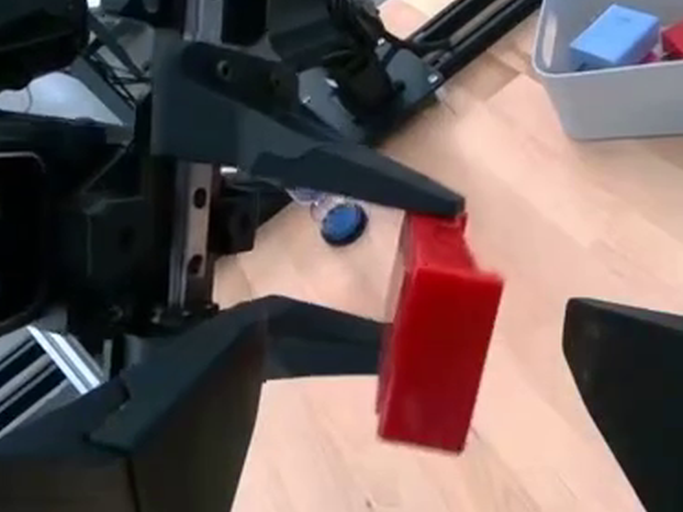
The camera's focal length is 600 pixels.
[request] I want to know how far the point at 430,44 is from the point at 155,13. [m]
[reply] roughly 0.492m
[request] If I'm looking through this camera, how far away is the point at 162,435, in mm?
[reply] roughly 69mm
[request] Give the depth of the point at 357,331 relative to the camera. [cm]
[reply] roughly 15.9cm
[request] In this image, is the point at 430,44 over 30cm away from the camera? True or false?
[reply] true
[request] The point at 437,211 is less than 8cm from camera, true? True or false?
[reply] false
